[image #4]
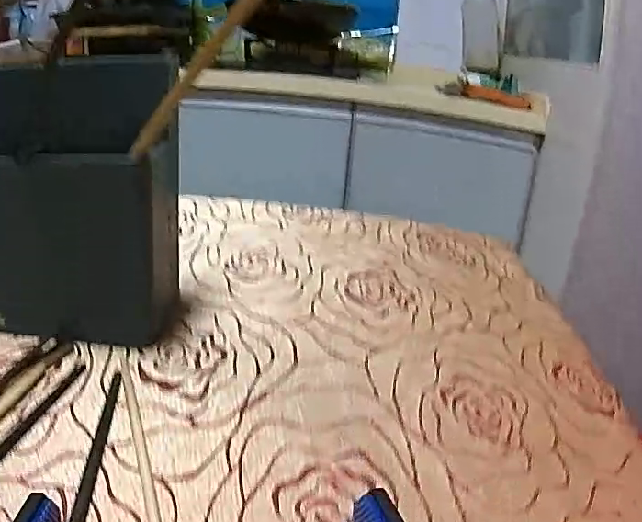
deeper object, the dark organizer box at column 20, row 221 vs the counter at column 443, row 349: The counter.
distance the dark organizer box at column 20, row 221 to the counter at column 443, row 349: 26.9 cm.
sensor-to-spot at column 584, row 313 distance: 91.3 cm.
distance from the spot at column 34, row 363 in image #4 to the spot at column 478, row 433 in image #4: 24.8 cm.
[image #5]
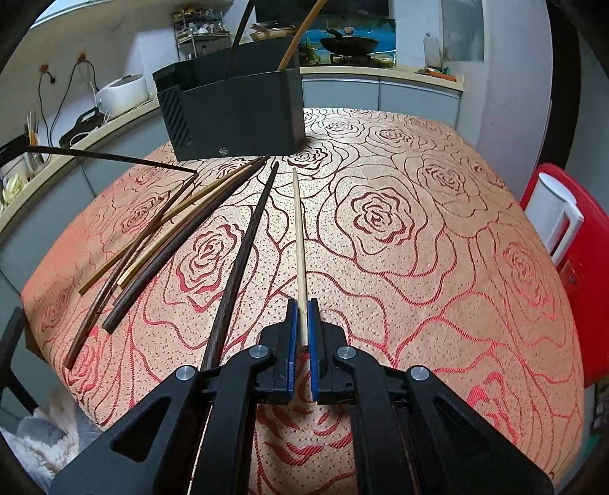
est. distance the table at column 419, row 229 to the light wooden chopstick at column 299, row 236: 9.7 cm.
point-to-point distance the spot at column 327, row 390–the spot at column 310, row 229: 13.2 cm.
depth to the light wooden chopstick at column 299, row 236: 17.6 cm.
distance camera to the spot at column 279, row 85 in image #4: 109.6 cm.
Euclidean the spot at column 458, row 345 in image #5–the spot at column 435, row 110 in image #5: 110.0 cm.
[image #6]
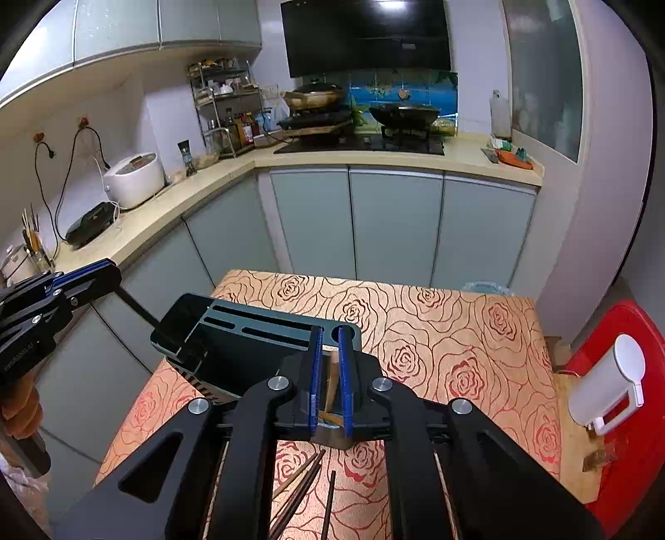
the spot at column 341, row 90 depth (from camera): 97.8 cm.
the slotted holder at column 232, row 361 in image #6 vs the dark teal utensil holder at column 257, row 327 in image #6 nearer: The dark teal utensil holder.
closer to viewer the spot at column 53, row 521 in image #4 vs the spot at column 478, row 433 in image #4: The spot at column 53, row 521 in image #4.
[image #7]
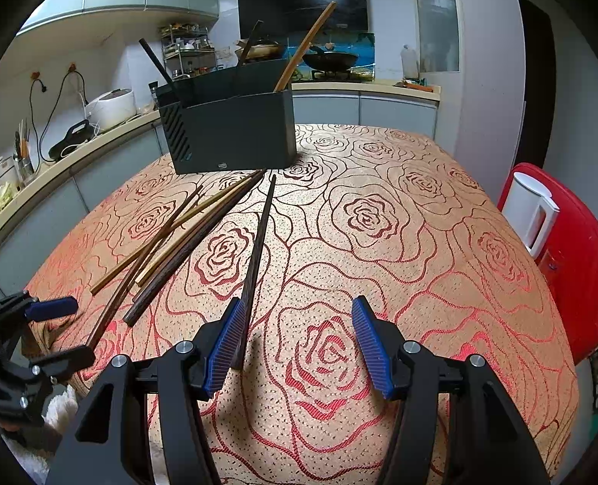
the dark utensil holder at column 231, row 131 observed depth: 30.1 cm.
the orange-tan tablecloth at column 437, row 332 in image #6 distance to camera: 37.6 cm.
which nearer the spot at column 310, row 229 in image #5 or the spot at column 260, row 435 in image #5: The spot at column 260, row 435 in image #5.
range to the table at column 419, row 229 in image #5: 17.4 cm.
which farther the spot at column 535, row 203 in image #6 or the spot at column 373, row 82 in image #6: The spot at column 373, row 82 in image #6.
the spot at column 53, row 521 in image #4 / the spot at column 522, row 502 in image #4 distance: 21.4 cm.
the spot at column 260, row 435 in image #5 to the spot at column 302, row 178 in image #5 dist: 22.6 cm.
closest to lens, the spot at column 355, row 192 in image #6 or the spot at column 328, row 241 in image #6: The spot at column 355, row 192 in image #6.
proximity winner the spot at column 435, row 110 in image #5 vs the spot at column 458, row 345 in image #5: The spot at column 458, row 345 in image #5.
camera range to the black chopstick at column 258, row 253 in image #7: 19.0 cm.
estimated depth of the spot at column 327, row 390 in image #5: 6.3 cm.
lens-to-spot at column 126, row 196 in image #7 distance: 32.6 cm.
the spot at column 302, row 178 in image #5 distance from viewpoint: 23.9 cm.
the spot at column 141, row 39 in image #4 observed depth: 123.7 cm.
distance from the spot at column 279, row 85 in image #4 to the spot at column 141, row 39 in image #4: 40.4 cm.
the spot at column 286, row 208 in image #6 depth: 115.4 cm.
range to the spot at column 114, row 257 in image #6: 52.1 cm.
